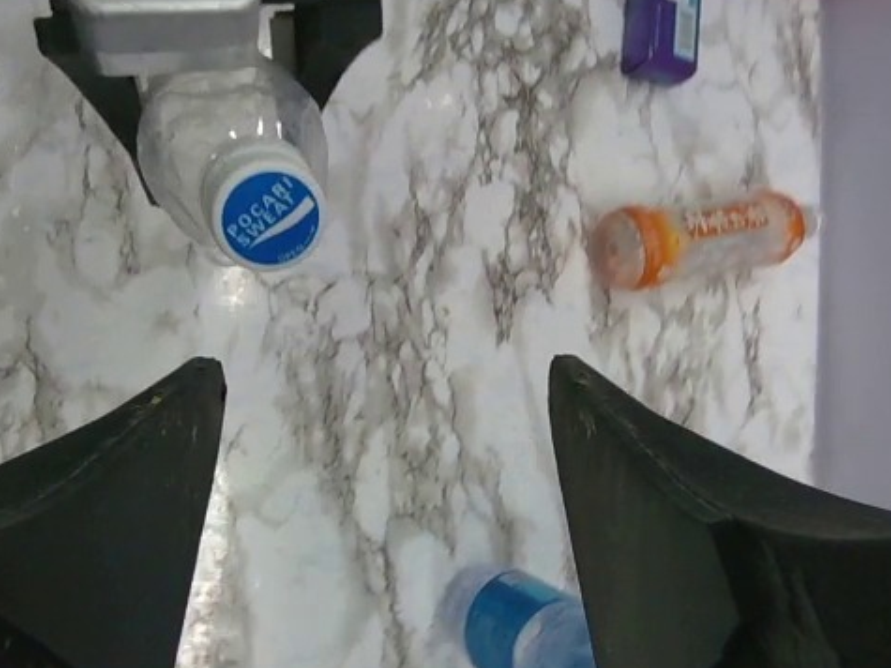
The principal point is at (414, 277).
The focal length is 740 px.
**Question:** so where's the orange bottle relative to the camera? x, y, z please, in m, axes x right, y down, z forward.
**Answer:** (0.167, -0.023, 0.532)

